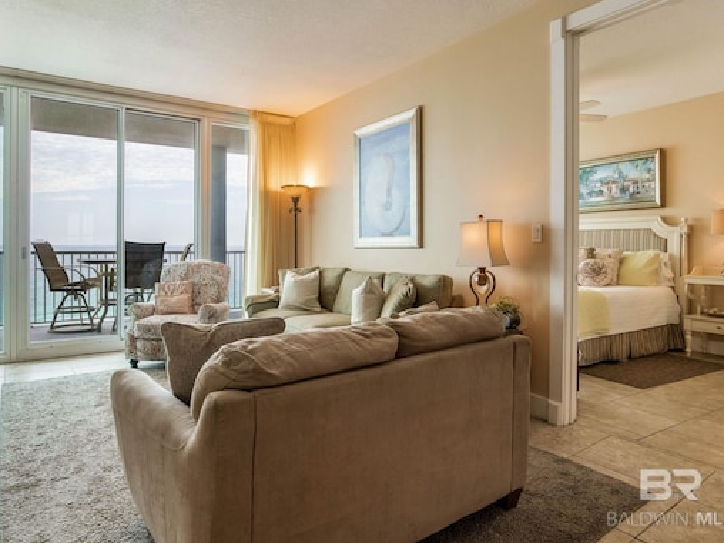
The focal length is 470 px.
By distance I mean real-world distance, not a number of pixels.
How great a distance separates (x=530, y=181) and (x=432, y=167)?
0.97 meters

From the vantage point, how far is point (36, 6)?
9.41 ft

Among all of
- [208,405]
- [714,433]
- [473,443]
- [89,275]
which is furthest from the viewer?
[89,275]

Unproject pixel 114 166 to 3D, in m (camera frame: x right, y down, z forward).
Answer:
(-2.61, -1.11, 4.70)

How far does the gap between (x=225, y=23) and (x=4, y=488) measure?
3.05m

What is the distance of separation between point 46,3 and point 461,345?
332cm

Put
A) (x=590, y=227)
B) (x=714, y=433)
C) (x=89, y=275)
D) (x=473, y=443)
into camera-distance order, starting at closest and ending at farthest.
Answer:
(x=473, y=443), (x=714, y=433), (x=89, y=275), (x=590, y=227)

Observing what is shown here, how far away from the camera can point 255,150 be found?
5354 millimetres

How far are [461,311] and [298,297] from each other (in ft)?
9.05

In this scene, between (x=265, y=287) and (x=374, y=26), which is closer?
(x=374, y=26)

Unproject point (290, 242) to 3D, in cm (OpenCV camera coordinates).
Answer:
(-89, -35, 567)

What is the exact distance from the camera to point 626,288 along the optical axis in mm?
5006

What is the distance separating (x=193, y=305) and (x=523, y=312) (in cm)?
296

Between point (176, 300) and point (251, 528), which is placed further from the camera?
point (176, 300)

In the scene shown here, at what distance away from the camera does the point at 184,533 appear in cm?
123

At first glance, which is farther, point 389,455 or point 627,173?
point 627,173

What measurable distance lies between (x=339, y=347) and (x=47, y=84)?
4500 mm

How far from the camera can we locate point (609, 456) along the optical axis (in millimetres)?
2557

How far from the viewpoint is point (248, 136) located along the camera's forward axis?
5556 millimetres

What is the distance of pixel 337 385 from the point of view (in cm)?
137

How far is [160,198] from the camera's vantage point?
501cm

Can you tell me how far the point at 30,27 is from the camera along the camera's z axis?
3.16 meters

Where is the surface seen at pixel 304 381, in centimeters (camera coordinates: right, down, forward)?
(-17, 31, 133)
